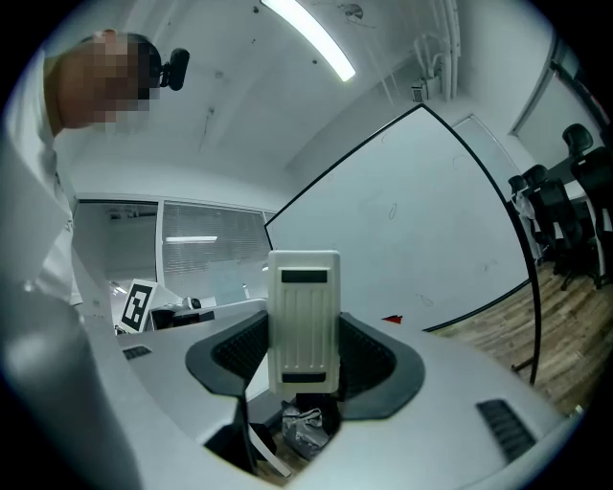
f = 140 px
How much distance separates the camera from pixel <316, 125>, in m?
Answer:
Roughly 2.266 m
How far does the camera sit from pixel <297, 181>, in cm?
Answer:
Roughly 289.7 cm
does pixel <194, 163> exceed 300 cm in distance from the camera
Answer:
No
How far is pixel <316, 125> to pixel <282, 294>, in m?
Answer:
Roughly 3.112 m
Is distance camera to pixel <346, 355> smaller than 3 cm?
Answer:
No
